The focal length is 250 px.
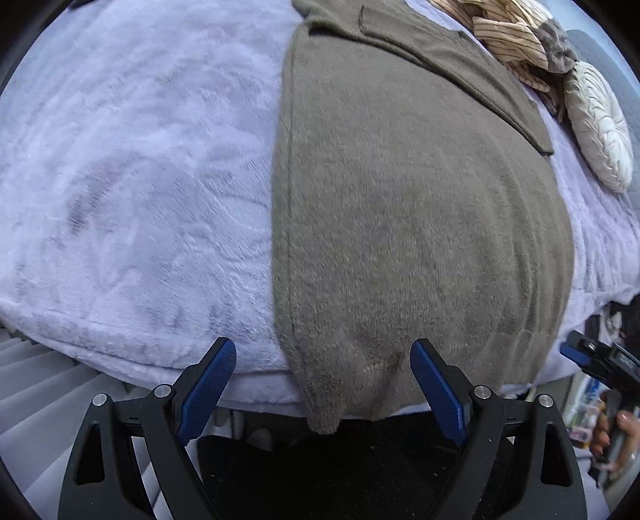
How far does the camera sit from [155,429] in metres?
0.052

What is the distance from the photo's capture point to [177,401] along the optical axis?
0.217 ft

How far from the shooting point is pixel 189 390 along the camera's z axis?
72 mm

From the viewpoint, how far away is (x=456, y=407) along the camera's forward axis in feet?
0.213

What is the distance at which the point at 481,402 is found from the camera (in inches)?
2.47

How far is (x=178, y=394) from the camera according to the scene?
6.9 cm

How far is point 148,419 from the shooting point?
0.055 meters

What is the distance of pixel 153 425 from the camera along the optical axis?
53mm

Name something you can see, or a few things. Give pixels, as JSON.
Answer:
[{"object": "striped cream blanket", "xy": [511, 36]}, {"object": "fuzzy lavender blanket", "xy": [132, 168]}, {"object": "round white pleated pillow", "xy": [600, 128]}, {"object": "olive-brown knit sweater", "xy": [420, 208]}]
